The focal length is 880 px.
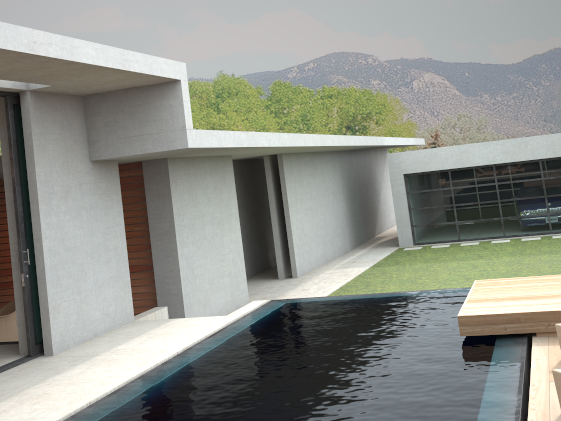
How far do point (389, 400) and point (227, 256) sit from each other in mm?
9921

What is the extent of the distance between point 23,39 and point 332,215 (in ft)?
60.2

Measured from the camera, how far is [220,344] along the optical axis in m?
10.6

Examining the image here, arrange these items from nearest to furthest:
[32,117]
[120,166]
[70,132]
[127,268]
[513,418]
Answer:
[513,418] < [32,117] < [70,132] < [127,268] < [120,166]

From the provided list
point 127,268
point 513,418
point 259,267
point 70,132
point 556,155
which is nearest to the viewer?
point 513,418

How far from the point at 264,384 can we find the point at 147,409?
1.12 m

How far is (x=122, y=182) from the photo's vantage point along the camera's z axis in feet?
50.2

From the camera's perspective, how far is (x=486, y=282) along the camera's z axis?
11.5 m

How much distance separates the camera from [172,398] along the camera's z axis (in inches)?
321

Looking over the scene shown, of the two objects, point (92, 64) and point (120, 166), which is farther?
point (120, 166)

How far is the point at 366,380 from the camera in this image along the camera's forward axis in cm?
813

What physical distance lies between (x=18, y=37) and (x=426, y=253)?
58.8 ft

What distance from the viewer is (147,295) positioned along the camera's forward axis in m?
15.3

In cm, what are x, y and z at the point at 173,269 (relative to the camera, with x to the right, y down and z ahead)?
(-179, 98, 1488)

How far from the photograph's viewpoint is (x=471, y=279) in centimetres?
1829

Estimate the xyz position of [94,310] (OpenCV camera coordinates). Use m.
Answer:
(-2.49, 1.33, 11.94)

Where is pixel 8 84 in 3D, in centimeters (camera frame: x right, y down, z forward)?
(-327, -149, 1031)

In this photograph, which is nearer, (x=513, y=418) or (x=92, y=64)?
(x=513, y=418)

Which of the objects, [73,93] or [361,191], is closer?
[73,93]

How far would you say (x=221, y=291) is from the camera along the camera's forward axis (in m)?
16.6

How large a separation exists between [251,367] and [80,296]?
3.41 meters

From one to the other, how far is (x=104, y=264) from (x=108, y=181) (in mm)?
1199

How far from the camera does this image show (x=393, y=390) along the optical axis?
25.3 ft
